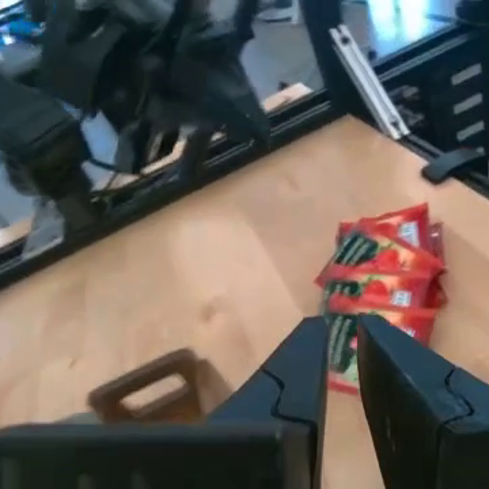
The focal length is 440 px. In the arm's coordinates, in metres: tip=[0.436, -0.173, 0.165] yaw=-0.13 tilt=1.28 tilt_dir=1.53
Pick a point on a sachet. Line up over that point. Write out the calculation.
Sachet: pixel (341, 356)
Spot straight below the gripper: below the image
Error right in the image ~ -0.030 m
Error up in the image ~ 0.118 m
Image right, in the arm's axes = (cos(yaw), sin(yaw)) = (cos(-0.13), sin(-0.13)) = (0.992, -0.130)
Image up, in the arm's axes = (-sin(yaw), cos(yaw)) = (0.130, 0.992)
Move = error right * image right + error up * image up = -0.030 * (0.992, -0.130) + 0.118 * (0.130, 0.992) = (-0.014, 0.121) m
Goal = tip + move = (0.436, -0.173) + (-0.014, 0.121) = (0.422, -0.052) m
Distance to move = sqrt((-0.014)**2 + 0.121**2) = 0.122 m
Already lined up (within 0.02 m)? 0.122 >= 0.02, so no
